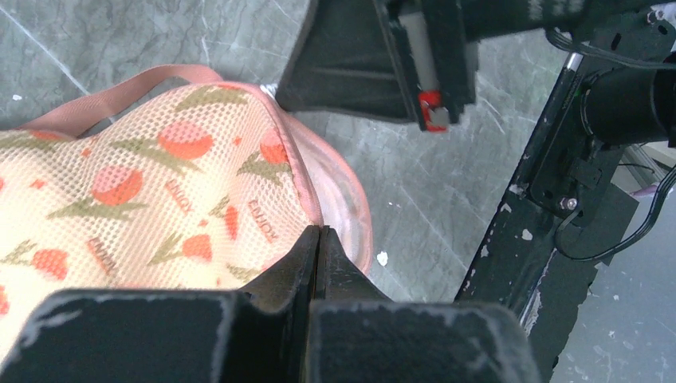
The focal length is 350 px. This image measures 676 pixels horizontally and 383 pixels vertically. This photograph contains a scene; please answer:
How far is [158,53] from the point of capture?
0.776 feet

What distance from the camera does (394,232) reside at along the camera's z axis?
27.4cm

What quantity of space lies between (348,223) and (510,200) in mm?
162

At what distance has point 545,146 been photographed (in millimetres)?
289

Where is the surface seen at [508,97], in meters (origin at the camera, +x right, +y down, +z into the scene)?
(0.144, -0.081, 0.288)

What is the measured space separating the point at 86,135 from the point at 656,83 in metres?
0.393

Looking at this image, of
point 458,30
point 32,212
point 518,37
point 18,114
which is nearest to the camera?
point 458,30

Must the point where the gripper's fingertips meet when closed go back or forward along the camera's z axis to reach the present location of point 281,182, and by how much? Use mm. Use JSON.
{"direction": "forward", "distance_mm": 27}

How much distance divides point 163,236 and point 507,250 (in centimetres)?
26.4

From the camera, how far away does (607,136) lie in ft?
0.919

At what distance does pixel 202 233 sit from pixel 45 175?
91 millimetres

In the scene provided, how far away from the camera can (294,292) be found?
0.078 metres

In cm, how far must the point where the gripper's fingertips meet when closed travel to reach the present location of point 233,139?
7.9

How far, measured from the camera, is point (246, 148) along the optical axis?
0.186m

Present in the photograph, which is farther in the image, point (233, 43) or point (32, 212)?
point (233, 43)

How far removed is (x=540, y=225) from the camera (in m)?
0.297

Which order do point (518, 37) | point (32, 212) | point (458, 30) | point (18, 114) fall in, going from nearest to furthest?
point (458, 30) < point (32, 212) < point (18, 114) < point (518, 37)

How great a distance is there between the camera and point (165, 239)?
0.202m

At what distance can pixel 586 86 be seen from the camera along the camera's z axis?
28.5 cm

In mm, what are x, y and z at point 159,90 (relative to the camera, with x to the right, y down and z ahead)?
(-123, -71, 237)

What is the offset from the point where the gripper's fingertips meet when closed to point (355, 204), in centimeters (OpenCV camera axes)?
(1.8, -1.1, 6.4)

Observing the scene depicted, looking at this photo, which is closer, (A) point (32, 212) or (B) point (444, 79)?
(B) point (444, 79)

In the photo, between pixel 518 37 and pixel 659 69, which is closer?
pixel 659 69

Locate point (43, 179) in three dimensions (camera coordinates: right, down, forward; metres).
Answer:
(-0.164, -0.008, 0.190)

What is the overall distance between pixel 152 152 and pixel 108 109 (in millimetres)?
72

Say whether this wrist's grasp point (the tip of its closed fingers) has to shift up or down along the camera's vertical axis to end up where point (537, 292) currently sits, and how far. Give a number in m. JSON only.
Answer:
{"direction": "down", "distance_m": 0.068}

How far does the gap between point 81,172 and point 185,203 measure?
0.194 feet
